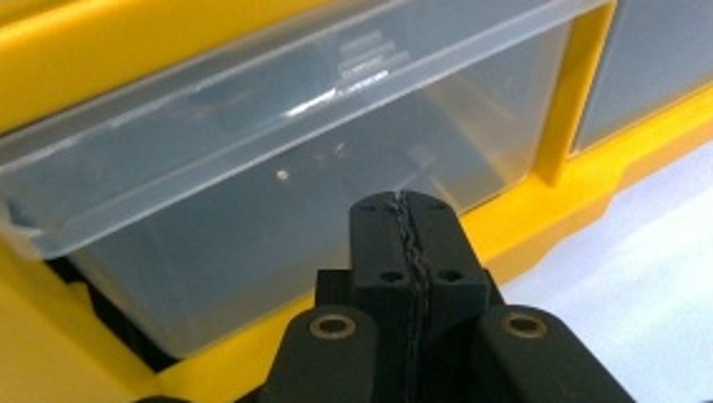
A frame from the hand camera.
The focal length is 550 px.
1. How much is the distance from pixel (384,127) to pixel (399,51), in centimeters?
2.8 cm
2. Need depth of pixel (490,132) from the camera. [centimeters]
13.0 cm
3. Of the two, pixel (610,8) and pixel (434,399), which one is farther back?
Pixel (610,8)
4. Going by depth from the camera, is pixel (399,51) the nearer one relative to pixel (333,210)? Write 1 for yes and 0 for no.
1
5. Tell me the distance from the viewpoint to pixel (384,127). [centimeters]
11.1 cm
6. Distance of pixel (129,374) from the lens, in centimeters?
9.8 cm
